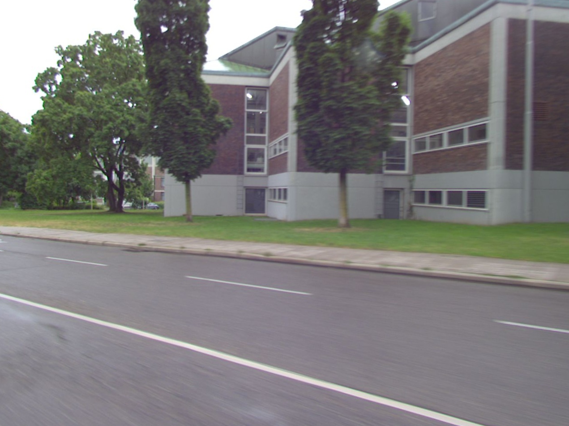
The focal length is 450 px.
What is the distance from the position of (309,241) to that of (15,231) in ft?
58.9

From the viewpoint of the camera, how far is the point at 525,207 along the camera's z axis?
19.0 metres

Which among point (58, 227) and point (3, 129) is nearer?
point (58, 227)

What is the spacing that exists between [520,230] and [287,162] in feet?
39.7

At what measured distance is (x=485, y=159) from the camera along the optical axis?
19451 millimetres

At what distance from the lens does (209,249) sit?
1465 centimetres

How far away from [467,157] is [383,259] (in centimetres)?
1122

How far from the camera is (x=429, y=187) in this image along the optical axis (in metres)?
23.9

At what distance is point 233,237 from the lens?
17201mm

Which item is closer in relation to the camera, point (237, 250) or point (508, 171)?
point (237, 250)

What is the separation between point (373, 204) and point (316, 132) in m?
8.74

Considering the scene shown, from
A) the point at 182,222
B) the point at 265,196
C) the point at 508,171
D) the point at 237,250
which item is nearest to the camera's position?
the point at 237,250

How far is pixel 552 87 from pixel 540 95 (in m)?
0.68

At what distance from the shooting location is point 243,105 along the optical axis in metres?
30.6

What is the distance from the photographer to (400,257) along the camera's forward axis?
39.1ft

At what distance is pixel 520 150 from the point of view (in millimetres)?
18856

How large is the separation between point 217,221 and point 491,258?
745 inches

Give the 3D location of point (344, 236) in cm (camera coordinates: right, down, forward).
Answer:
(222, 84, 1673)

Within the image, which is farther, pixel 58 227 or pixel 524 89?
pixel 58 227

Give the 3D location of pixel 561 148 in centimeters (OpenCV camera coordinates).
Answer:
(1158, -264, 1924)

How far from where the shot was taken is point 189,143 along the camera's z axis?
22.7m

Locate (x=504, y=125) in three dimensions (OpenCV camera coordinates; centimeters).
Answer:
(901, -350, 1866)

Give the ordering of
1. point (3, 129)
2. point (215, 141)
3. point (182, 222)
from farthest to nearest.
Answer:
point (3, 129)
point (182, 222)
point (215, 141)
